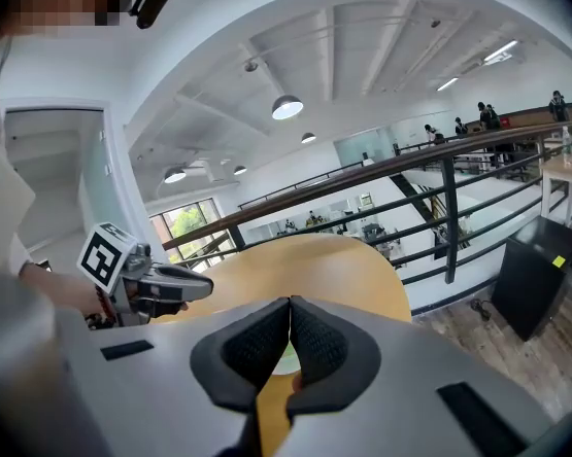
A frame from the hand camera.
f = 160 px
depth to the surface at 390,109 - 4.6 m
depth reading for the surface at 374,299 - 0.3 m
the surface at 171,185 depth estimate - 4.3 m
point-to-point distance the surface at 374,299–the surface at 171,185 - 5.8 m
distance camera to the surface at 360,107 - 4.9 m
